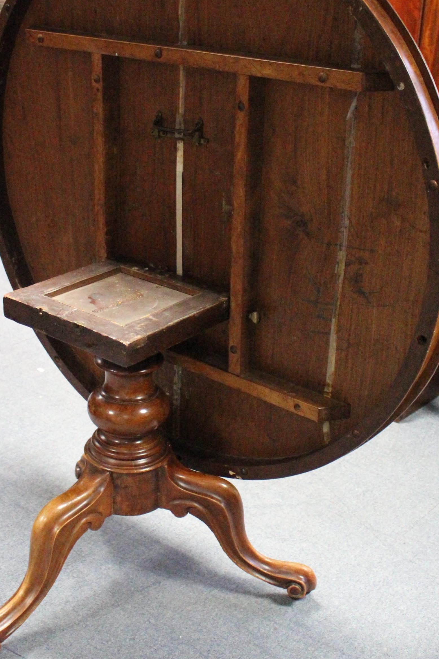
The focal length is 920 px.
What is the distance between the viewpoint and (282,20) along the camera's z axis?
1.37m

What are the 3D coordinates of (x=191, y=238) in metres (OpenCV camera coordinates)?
(-0.05, -0.16, 1.65)

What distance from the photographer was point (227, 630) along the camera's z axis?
1.92 meters

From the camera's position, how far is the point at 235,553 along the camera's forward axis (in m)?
1.95

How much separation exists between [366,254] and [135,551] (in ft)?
3.43

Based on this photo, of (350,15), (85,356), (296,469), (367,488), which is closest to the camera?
(350,15)

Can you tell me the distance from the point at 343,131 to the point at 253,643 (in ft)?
3.48

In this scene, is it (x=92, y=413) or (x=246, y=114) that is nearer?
(x=246, y=114)

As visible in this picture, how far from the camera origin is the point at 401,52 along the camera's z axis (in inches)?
48.1

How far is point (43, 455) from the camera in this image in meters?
2.51

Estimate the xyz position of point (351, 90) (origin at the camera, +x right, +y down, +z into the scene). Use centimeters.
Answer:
(19, -34, 131)

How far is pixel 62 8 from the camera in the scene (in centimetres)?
165

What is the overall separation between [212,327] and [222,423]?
0.67ft

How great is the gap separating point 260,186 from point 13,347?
180 cm

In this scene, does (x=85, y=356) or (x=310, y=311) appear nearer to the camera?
(x=310, y=311)

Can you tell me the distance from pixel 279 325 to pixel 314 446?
22 cm

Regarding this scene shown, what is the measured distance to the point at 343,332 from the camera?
4.88 feet

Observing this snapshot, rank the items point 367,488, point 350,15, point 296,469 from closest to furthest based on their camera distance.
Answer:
point 350,15 → point 296,469 → point 367,488

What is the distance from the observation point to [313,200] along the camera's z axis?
57.1 inches

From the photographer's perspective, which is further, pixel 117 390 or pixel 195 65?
pixel 117 390

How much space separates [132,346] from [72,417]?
1.32m

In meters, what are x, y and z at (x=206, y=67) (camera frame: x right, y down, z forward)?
(-0.02, -0.41, 1.42)

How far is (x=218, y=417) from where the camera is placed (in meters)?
1.76
